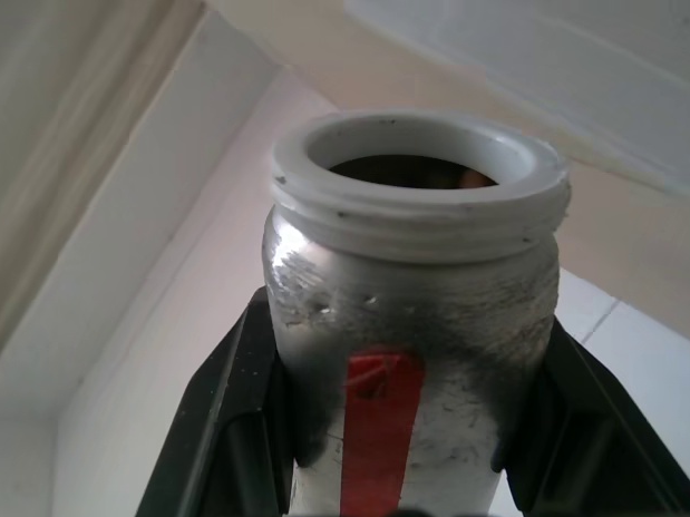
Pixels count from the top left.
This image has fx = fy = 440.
(1) How far back from the lens is the point at (688, 74)?
Solution: The point at (688, 74) sits about 11.8 centimeters away.
(2) Is the distance from the camera to the point at (662, 45) smaller than the distance from the camera to the point at (560, 335)? True or false?
Solution: False.
(3) How much distance separates the camera from the point at (219, 364)?
Solution: Maybe 6.6 centimeters.
(4) Where along the depth axis is the point at (404, 237), counting from the camera?
Solution: The point at (404, 237) sits about 5.2 centimeters away.
(5) Estimate the true distance between the point at (560, 335) and the point at (322, 149).
Solution: It's about 4.8 centimeters.
(6) What distance is the point at (322, 149) from the camera at?
Solution: I'd estimate 6.5 centimeters.
(7) Checking: how far is the point at (291, 417) from my camera right now?
Solution: The point at (291, 417) sits about 6.9 centimeters away.
